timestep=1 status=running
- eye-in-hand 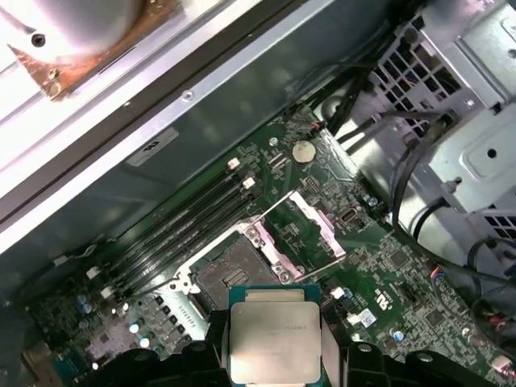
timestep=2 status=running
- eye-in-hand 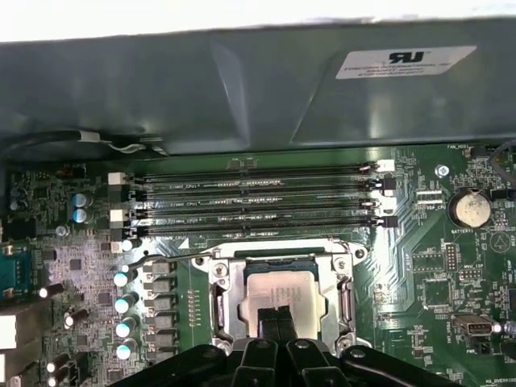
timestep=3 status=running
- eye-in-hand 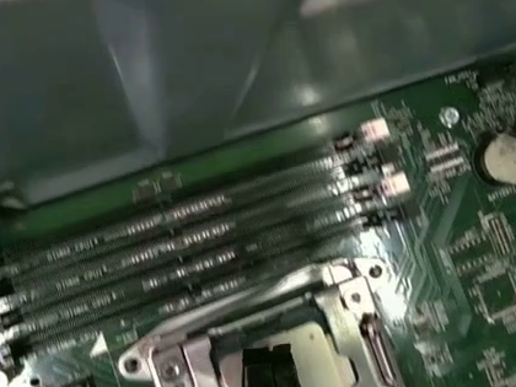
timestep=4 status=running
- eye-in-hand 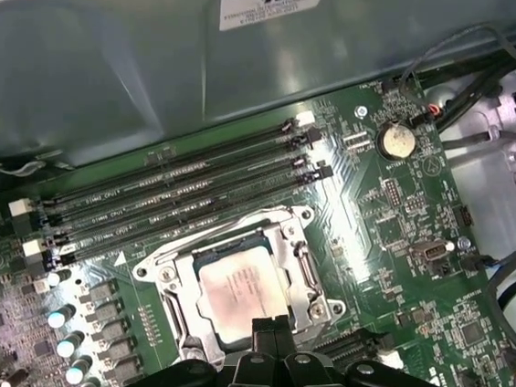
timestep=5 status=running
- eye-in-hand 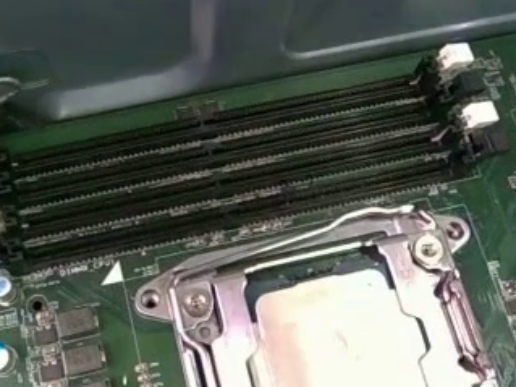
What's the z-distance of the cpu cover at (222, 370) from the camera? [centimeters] That's 17.3 cm.
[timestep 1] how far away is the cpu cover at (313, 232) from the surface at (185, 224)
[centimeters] ~11.0 cm
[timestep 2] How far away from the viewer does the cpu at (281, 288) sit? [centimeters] Roughly 18.0 cm.
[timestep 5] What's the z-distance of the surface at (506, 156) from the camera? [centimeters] Roughly 21.4 cm from the viewpoint.
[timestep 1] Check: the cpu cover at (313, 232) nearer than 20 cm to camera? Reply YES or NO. NO
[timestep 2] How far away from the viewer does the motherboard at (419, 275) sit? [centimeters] 18.8 cm from the camera.
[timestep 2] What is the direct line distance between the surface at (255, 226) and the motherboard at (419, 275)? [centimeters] Around 10.1 cm.
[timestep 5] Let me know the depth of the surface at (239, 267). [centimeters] Roughly 18.6 cm.
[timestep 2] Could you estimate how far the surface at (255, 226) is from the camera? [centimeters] Its depth is about 18.8 cm.
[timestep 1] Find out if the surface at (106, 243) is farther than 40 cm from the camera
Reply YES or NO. NO
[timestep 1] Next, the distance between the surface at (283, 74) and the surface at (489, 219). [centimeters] About 22.3 cm, straight-line.
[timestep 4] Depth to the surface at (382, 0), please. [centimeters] About 11.6 cm from the camera.
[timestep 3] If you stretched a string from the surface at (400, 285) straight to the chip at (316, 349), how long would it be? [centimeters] 4.2 cm
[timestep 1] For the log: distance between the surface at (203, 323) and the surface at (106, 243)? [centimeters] My estimate is 10.8 cm.
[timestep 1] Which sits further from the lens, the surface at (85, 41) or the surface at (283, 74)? I'd go with the surface at (85, 41).
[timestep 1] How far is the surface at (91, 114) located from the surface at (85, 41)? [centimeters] It's about 6.4 cm.
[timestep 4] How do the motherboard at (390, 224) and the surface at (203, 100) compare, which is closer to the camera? The surface at (203, 100) is closer to the camera.
